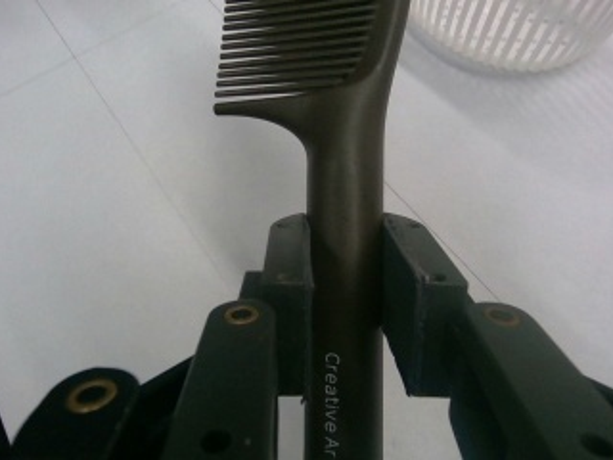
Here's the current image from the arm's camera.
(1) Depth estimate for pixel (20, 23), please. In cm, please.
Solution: 27.4 centimeters.
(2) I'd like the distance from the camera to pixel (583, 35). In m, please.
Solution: 0.204 meters.
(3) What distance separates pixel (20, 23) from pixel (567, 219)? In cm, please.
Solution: 35.0 centimeters.
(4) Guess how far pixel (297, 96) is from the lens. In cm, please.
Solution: 8.7 centimeters.
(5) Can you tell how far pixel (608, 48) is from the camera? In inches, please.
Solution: 9.3 inches.
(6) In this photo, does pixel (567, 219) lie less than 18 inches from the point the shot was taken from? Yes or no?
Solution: Yes.
